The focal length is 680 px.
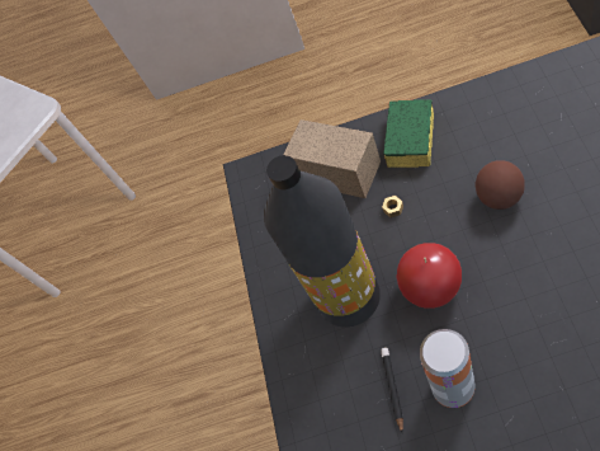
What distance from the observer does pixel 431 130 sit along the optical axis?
3.313 ft

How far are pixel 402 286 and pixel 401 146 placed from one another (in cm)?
23.2

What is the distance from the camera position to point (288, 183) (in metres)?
0.664

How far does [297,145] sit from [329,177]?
0.211ft

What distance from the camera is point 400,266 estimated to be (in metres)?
0.856

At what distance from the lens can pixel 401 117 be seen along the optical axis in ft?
3.300

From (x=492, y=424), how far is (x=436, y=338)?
0.156m

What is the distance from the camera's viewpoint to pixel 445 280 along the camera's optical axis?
2.707 ft

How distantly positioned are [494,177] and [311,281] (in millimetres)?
289

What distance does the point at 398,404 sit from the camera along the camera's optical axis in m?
0.824

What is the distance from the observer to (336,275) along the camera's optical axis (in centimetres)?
77.6

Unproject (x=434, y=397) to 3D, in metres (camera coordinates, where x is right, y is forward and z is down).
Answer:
(0.164, 0.819, 0.209)

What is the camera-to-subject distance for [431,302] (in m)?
0.838

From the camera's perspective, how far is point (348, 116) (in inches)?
87.84

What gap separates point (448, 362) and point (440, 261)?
161mm

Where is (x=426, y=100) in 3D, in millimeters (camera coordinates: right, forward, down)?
(191, 1009, -186)

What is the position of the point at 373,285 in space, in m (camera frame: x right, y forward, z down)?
(0.095, 0.870, 0.077)
